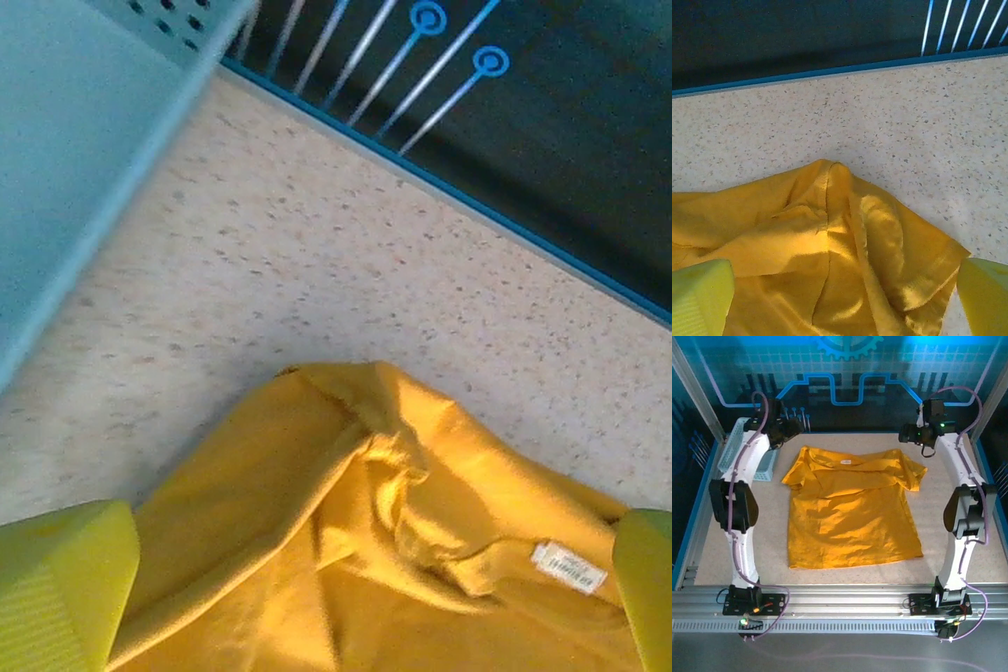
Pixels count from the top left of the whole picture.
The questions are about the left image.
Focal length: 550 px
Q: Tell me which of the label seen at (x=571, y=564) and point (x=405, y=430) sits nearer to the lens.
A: point (x=405, y=430)
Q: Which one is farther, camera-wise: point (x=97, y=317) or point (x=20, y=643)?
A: point (x=97, y=317)
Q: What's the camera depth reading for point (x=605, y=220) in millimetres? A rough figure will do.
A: 340mm
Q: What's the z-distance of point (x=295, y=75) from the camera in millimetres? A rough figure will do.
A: 308mm
